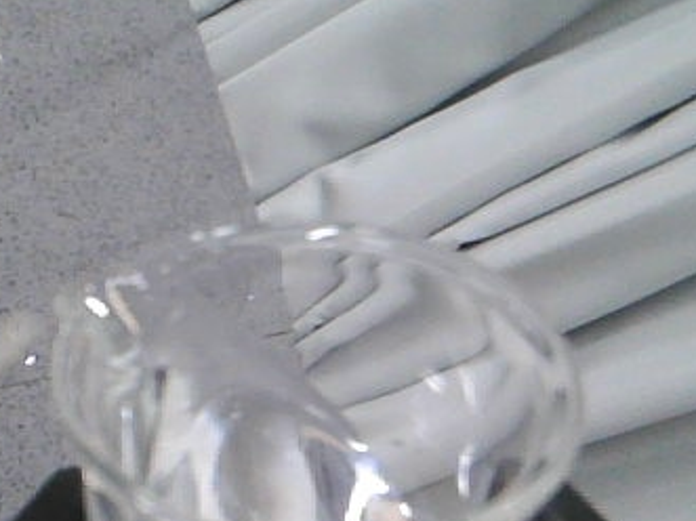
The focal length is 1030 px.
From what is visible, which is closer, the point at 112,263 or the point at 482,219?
the point at 112,263

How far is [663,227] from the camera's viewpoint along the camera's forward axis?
537 mm

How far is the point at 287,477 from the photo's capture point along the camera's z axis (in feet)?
0.556

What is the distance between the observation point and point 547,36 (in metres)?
0.602

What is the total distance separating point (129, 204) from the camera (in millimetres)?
531

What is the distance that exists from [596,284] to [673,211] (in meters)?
0.059

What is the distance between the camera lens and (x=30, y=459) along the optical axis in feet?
1.351

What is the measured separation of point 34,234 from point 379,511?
33.1 cm

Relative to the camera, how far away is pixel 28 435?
1.362ft

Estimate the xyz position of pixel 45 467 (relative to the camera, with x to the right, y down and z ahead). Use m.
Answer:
(-0.124, 0.085, 0.418)

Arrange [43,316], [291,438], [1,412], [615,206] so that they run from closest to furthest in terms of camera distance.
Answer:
1. [291,438]
2. [1,412]
3. [43,316]
4. [615,206]

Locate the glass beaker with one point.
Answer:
(305, 496)

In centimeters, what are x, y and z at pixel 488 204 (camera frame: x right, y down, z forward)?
(7.8, -3.1, 57.3)

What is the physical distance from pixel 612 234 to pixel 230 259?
1.186ft

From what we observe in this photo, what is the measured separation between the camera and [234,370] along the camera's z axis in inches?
7.40

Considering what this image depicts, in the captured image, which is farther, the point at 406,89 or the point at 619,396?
the point at 406,89

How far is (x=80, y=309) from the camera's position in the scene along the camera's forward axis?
0.202m
